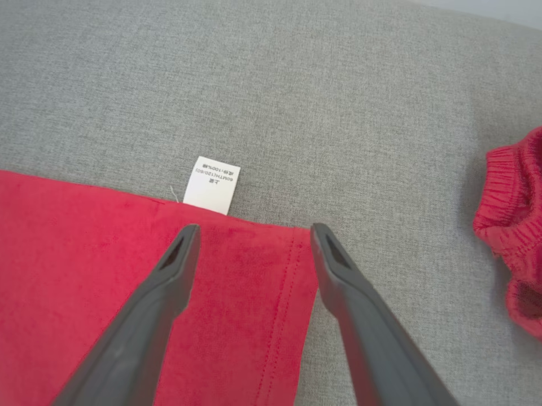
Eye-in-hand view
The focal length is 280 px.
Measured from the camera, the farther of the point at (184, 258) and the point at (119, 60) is the point at (119, 60).
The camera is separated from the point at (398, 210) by 0.169 m.
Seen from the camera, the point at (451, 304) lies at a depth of 0.154 m.
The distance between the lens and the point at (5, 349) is 0.127 m.
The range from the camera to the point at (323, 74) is 0.198 m.
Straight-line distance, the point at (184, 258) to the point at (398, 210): 0.132 m.
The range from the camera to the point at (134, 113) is 0.178 m.
